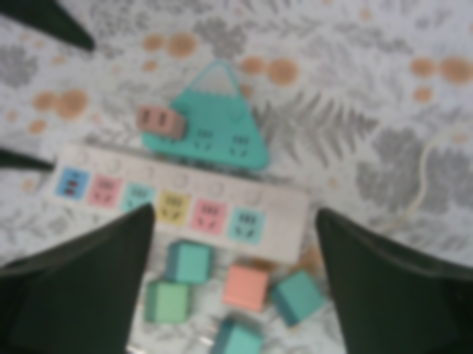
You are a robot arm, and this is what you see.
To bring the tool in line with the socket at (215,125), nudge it left.
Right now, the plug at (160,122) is 0.18 meters from the gripper tips.
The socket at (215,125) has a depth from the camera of 0.33 meters.
